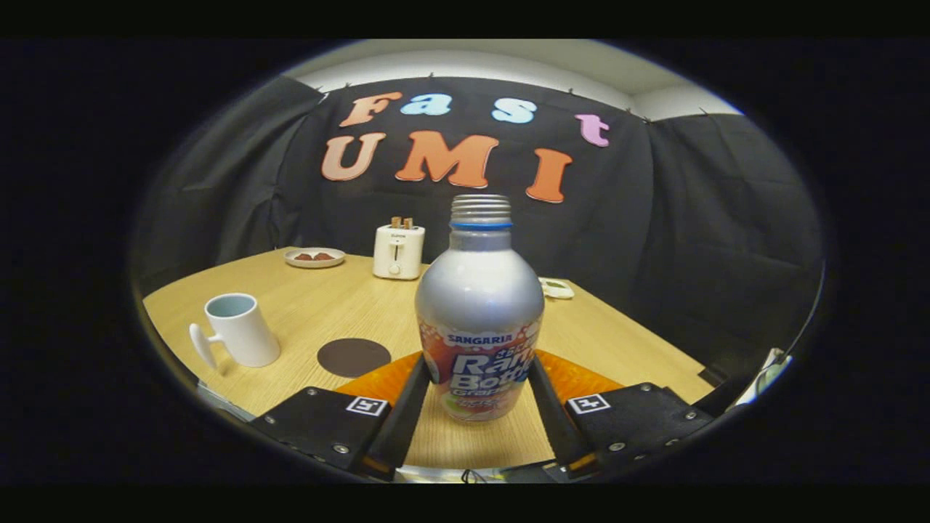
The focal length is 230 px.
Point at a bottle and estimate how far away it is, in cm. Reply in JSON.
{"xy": [479, 291], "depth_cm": 10.0}
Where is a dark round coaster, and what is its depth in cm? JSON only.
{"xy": [350, 357], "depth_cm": 27.3}
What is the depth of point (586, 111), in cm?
82.7
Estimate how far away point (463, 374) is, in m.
0.111
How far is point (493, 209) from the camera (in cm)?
10.4
